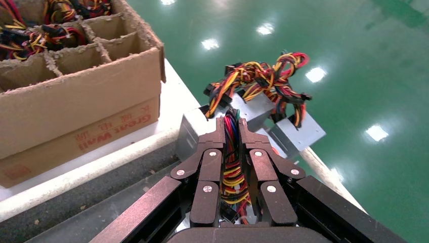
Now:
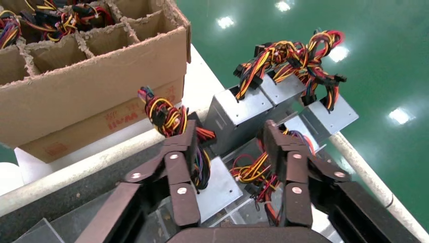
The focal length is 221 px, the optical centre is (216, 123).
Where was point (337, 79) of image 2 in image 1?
[303, 98]
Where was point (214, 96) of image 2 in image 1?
[183, 115]
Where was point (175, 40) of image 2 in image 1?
[148, 60]
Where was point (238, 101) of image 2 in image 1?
[208, 119]
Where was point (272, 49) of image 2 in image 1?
[241, 70]
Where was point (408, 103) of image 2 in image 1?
[381, 121]
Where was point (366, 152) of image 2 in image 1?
[345, 169]
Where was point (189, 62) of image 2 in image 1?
[164, 81]
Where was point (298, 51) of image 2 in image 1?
[265, 71]
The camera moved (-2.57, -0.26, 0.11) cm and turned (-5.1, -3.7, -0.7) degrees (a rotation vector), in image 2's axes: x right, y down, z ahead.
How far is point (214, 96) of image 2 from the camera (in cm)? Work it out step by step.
In image 1: (183, 115)
Lens distortion: small
Corrected for the turn = (183, 115) rotated by (5.1, 3.7, 0.7) degrees = (198, 95)
Shift in x = 198 − 214 = -16 px
Pixels from centre = 198 − 216 = -18 px
Depth = (focal length × move right − pixels from centre × move ahead) / shift = (221 × (-2.57) − (-18) × 0.11) / (-16) = (-567.97 − (-1.98)) / (-16) = -565.99 / (-16) = 35.4 cm
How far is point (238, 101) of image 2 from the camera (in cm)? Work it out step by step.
In image 1: (208, 119)
Lens distortion: small
Corrected for the turn = (208, 119) rotated by (5.1, 3.7, 0.7) degrees = (222, 99)
Shift in x = 222 − 238 = -16 px
Pixels from centre = 222 − 216 = 6 px
Depth = (focal length × move right − pixels from centre × move ahead) / shift = (221 × (-2.57) − 6 × 0.11) / (-16) = (-567.97 − 0.66) / (-16) = -568.63 / (-16) = 35.5 cm
